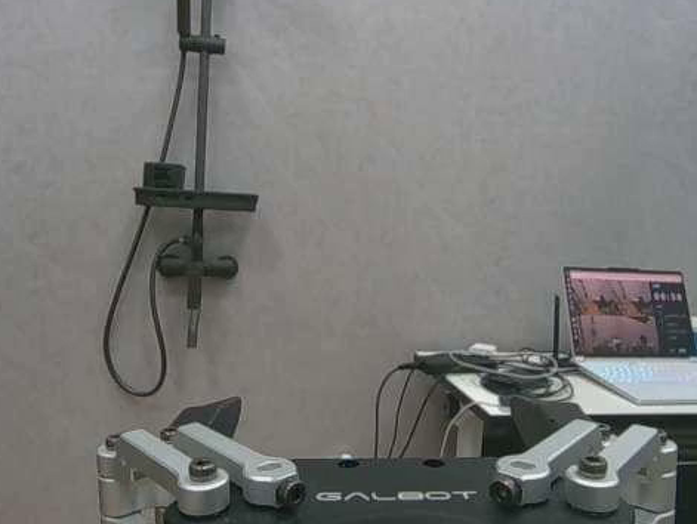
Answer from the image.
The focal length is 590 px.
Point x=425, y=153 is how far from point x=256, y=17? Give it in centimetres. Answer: ~54 cm.
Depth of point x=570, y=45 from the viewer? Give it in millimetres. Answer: ~1593 mm.
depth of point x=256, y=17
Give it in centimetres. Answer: ~145 cm.
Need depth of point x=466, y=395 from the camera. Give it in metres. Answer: ~1.16 m.
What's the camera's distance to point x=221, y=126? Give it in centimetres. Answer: ~146 cm.
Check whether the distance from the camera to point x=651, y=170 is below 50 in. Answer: No.
